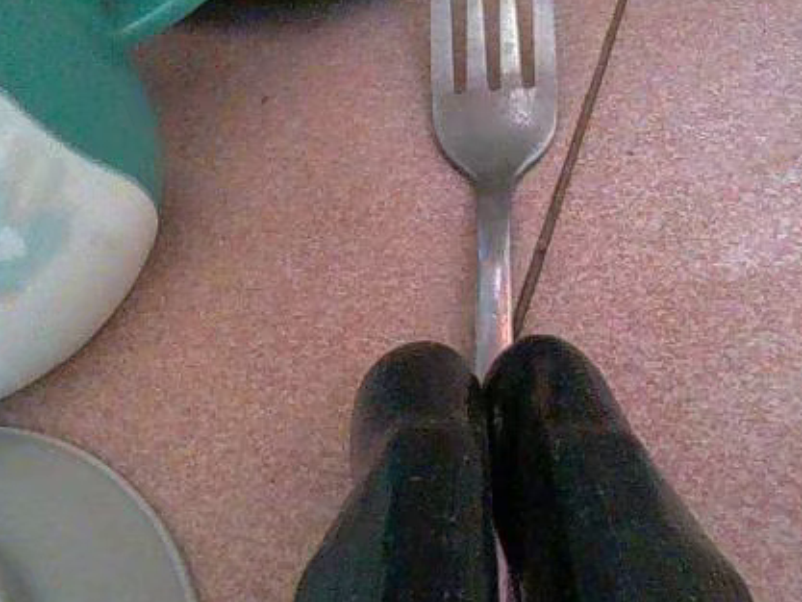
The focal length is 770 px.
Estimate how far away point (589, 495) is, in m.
0.069
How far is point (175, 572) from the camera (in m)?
0.101
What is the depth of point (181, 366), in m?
0.120
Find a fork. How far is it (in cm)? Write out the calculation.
Location: (493, 131)
Edges: (435, 129), (554, 129)
Size in the image = 554 - 435 = 119 px
True size ≈ 2.1 cm
Depth = focal length * true size / size in the image = 770 * 2.1 / 119 = 13.6 cm
